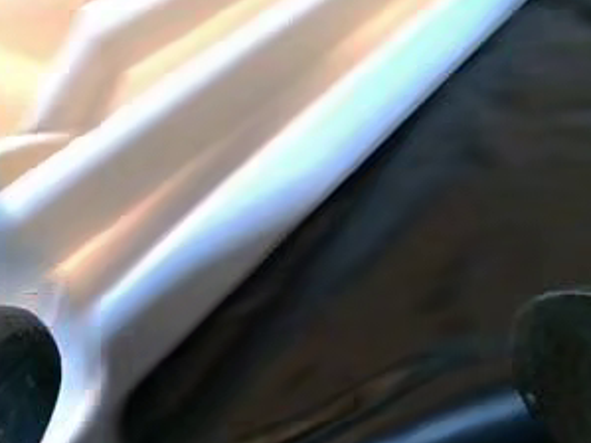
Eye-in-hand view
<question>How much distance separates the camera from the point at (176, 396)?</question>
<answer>16.6 centimeters</answer>
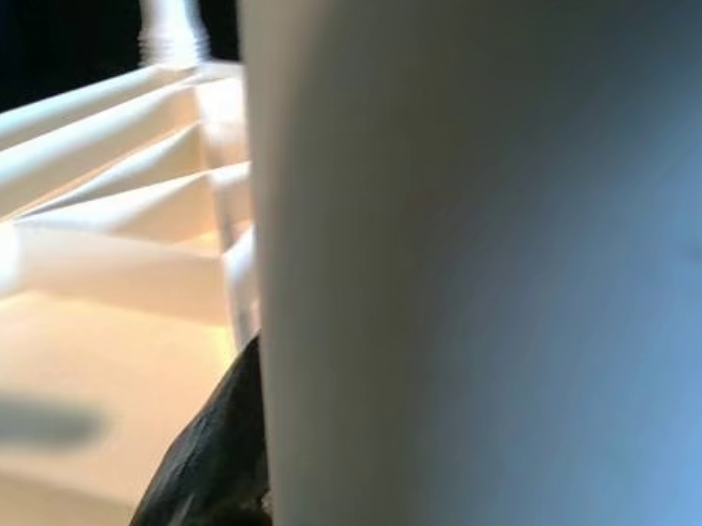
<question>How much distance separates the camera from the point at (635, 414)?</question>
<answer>6.0 centimeters</answer>
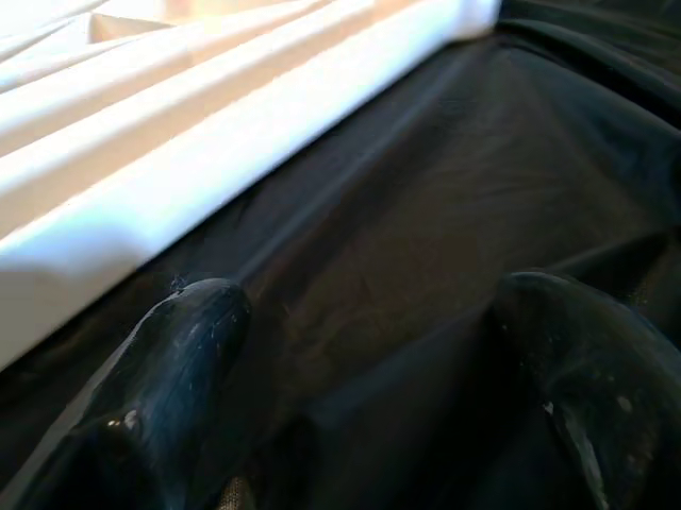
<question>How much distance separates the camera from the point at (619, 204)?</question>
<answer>12.5 centimeters</answer>
